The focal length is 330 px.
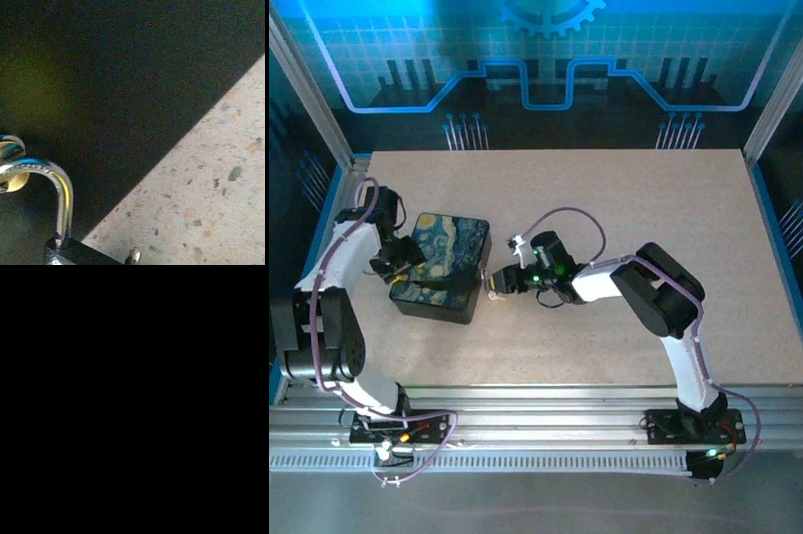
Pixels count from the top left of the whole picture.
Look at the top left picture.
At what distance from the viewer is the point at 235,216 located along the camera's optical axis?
0.102 metres

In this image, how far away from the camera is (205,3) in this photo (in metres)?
0.099

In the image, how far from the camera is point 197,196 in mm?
112

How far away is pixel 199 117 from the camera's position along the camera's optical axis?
124 millimetres

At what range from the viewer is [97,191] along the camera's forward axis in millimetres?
119

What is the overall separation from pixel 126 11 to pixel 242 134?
2.19 inches

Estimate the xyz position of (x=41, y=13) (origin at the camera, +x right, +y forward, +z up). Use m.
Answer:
(-0.021, 0.078, 0.028)

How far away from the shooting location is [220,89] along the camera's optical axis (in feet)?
0.395

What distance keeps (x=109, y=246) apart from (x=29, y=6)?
0.291 feet

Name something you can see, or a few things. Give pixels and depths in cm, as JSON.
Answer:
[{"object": "box", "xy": [113, 58], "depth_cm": 9.3}]

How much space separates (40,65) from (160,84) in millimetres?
40

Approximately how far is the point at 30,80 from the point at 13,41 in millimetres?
11

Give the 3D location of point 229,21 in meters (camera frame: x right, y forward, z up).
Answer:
(0.029, 0.107, 0.034)

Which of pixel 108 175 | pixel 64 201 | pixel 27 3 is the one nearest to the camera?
pixel 27 3

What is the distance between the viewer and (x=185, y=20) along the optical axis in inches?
3.88

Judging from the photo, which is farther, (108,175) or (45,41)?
(108,175)

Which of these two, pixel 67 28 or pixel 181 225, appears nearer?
pixel 67 28

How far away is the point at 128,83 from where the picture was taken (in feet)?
0.330
